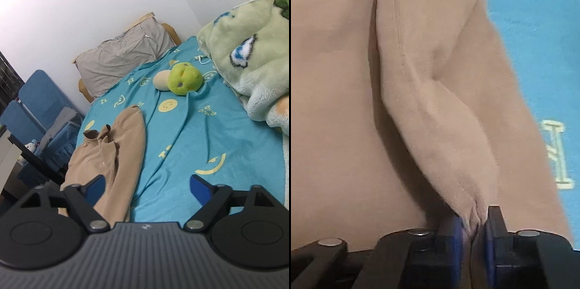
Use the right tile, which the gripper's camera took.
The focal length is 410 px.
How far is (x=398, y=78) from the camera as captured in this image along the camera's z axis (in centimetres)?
16.8

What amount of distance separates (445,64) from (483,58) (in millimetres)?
24

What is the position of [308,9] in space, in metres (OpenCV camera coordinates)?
(-0.063, -0.065, 0.183)

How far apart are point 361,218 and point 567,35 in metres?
0.207

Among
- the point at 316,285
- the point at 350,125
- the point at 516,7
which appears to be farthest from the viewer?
the point at 516,7

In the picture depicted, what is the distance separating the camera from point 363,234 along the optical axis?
0.160 metres

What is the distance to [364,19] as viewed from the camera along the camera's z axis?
0.197 meters

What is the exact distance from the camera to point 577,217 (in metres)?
0.225

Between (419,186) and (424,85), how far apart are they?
0.043 m

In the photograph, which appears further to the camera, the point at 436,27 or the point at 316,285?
the point at 436,27

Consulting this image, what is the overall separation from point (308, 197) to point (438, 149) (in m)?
0.055

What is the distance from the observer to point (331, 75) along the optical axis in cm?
17.8

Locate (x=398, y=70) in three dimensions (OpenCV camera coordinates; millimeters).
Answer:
(-16, -31, 169)

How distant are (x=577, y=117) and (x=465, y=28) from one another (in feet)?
0.327

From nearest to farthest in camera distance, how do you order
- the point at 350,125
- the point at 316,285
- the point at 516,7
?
1. the point at 316,285
2. the point at 350,125
3. the point at 516,7

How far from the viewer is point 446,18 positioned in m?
0.201

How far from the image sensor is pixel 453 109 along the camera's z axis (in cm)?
17.1

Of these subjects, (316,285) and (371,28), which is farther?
(371,28)

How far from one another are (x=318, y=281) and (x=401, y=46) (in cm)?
11.9

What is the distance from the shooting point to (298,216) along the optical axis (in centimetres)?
15.1

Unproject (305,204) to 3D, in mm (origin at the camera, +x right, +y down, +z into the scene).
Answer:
(-52, 24, 154)

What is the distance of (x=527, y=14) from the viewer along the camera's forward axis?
0.271 metres

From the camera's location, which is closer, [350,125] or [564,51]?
[350,125]
